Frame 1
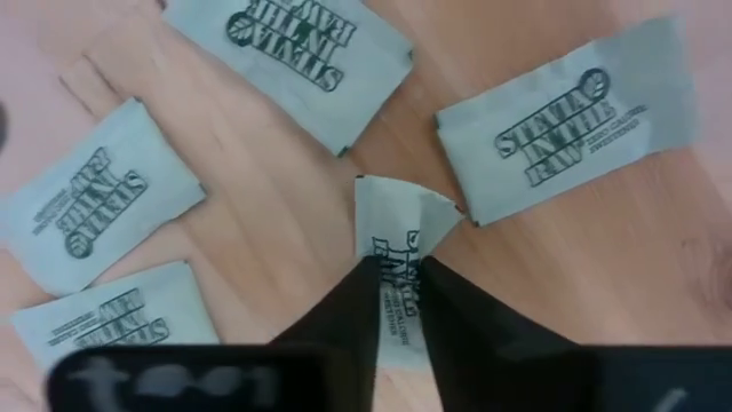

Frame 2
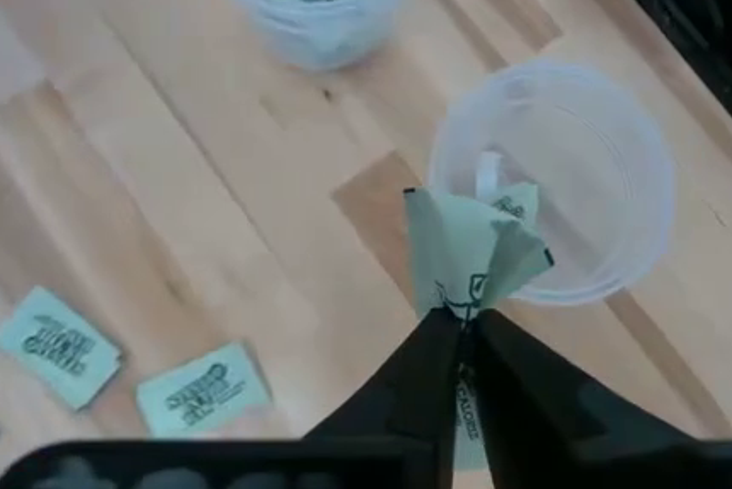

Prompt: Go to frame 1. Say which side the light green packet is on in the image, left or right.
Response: right

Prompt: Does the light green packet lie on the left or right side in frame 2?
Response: left

